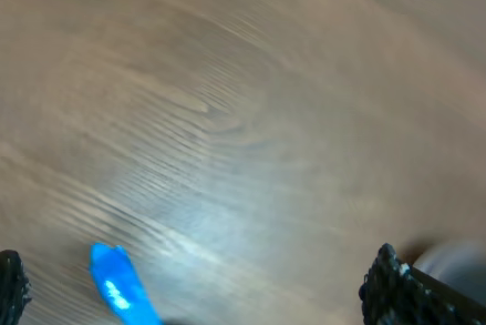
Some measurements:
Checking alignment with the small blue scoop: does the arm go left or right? left
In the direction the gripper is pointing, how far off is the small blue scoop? 118 mm
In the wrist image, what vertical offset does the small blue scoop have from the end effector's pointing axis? 129 mm down
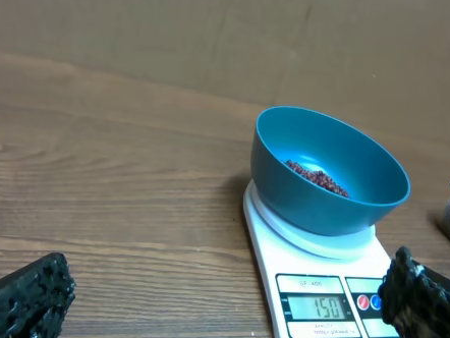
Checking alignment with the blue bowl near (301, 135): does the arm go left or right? right
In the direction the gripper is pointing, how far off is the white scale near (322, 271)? 160 mm
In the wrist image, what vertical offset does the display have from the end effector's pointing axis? 165 mm down
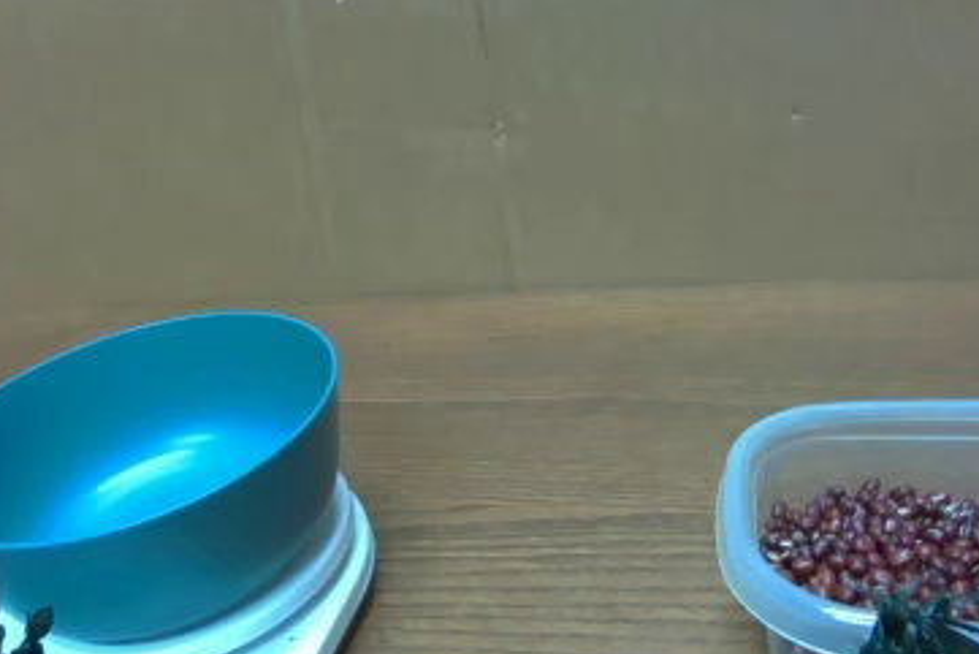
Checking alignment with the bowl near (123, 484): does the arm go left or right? left
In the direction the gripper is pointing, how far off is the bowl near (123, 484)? 270 mm
